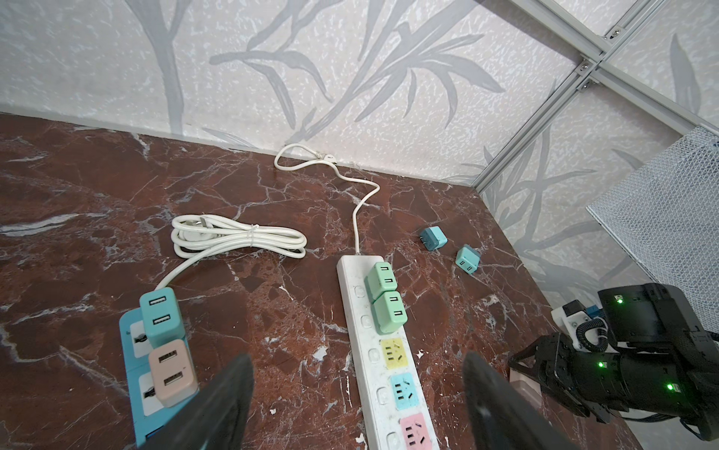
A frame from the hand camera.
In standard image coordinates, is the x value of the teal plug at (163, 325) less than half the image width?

Yes

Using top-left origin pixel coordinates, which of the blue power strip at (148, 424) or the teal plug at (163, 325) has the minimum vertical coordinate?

The teal plug

